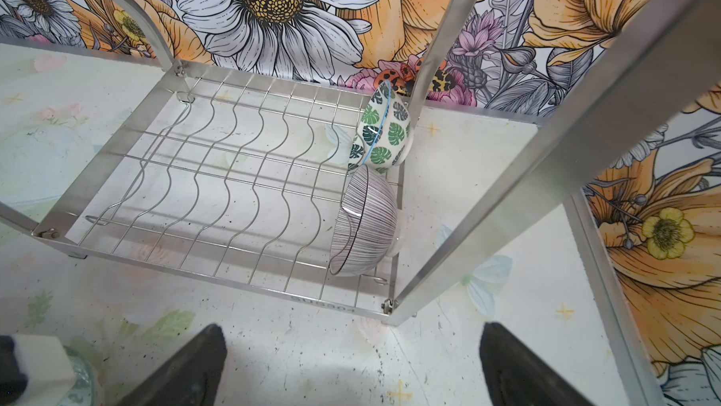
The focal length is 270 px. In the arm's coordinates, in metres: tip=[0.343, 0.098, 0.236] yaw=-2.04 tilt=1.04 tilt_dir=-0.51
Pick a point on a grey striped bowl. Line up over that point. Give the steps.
Grey striped bowl: at (366, 218)
Going straight down, the gripper lands at: (336, 360)
Offset right in the image ≈ 0.021 m
Offset up in the image ≈ 0.094 m
Image right, in the arm's axes = (cos(yaw), sin(yaw)) = (cos(-2.04), sin(-2.04)) = (-0.452, -0.892)
Image up, in the arm's axes = (-sin(yaw), cos(yaw)) = (0.892, -0.452)
Move = offset right * image right + offset up * image up = 0.021 * (-0.452, -0.892) + 0.094 * (0.892, -0.452) = (0.074, -0.061) m
New position = tip + move = (0.343, 0.098) + (0.074, -0.061) = (0.417, 0.037) m
Distance to move = sqrt(0.074^2 + (-0.061)^2) = 0.096 m
Already lined up (within 0.02 m)? 0.096 >= 0.02, so no
